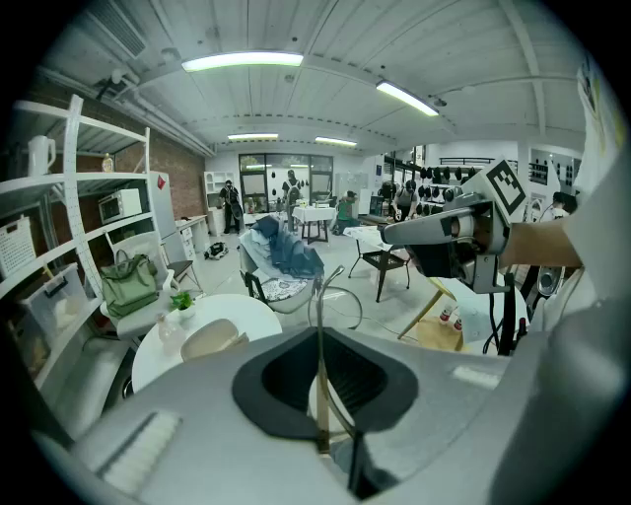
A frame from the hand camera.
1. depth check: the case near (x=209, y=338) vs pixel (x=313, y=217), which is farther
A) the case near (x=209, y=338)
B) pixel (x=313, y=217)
B
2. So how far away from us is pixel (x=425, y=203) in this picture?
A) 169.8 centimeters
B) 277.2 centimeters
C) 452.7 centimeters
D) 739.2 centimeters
B
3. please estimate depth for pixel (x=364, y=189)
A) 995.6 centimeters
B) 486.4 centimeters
B
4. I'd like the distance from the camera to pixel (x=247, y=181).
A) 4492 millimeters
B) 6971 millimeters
A
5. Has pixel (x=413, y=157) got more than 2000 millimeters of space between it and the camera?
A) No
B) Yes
B
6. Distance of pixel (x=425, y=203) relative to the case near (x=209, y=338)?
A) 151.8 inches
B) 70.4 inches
A
